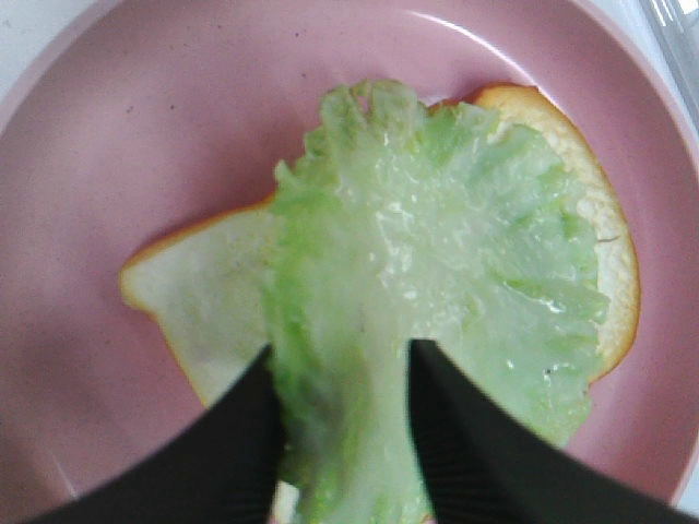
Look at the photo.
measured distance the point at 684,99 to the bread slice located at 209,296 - 17.5 cm
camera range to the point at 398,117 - 13.9 cm
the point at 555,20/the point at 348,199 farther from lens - The point at 555,20
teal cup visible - No
